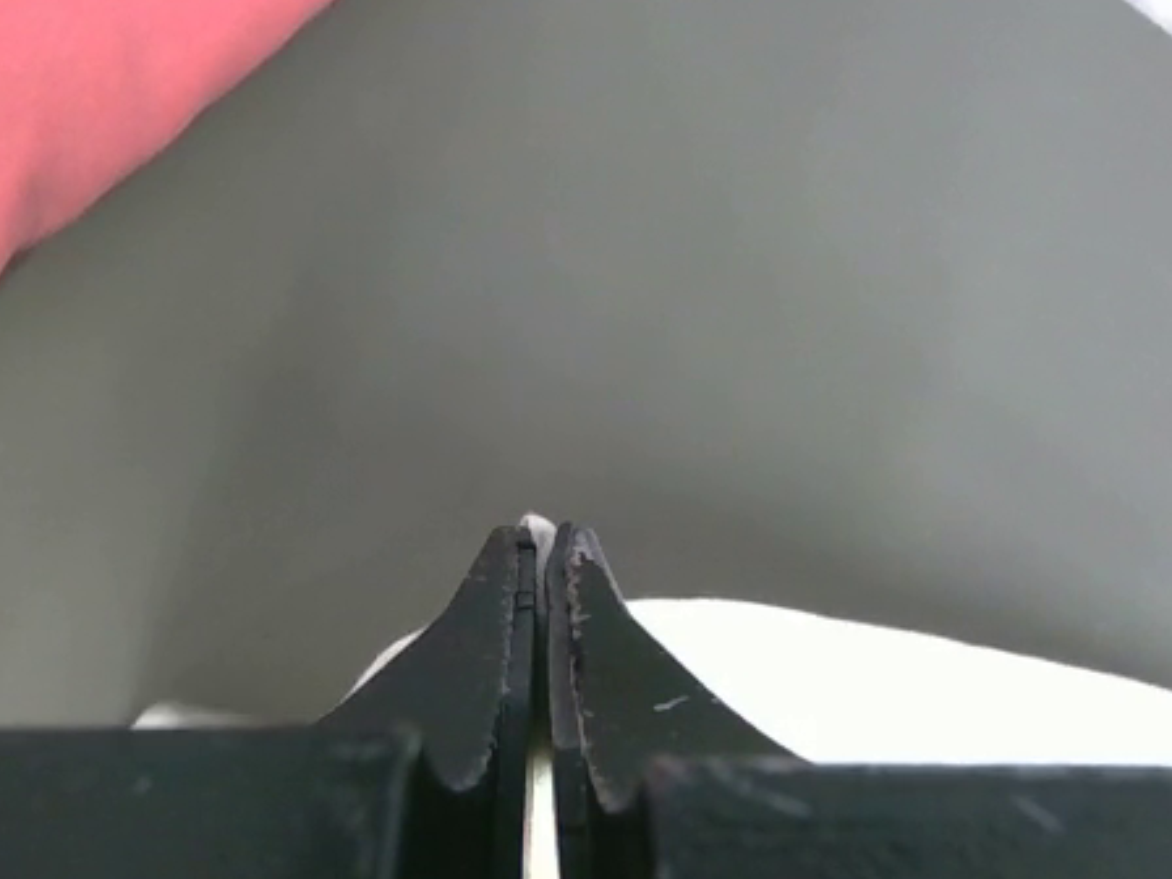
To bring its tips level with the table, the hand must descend 75 millimetres.
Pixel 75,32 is 34 millimetres above the table.
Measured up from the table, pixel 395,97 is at 0 millimetres.
